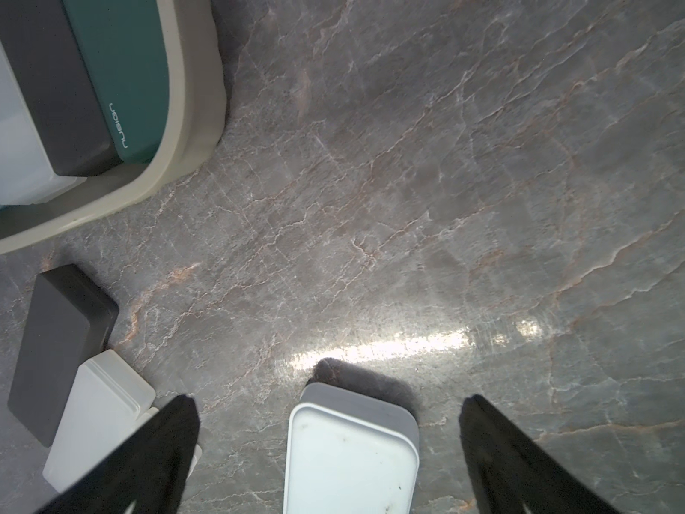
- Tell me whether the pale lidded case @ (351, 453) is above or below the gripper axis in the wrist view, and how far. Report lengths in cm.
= down by 10.7
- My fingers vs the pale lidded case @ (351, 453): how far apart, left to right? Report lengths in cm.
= right by 1.7
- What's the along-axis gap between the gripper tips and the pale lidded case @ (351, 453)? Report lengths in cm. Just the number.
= 5.1
